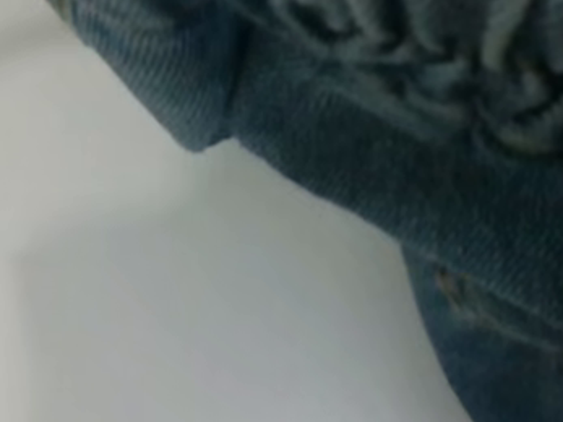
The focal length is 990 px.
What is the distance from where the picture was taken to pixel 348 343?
0.18m

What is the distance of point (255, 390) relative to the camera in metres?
0.18

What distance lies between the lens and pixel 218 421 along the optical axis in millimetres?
182

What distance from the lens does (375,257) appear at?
0.590ft

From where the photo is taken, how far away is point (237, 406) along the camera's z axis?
18.2 centimetres

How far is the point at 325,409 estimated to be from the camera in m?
0.18

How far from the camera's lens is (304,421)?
0.601 feet

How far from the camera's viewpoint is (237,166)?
17.6 cm

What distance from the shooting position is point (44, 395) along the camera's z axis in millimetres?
178
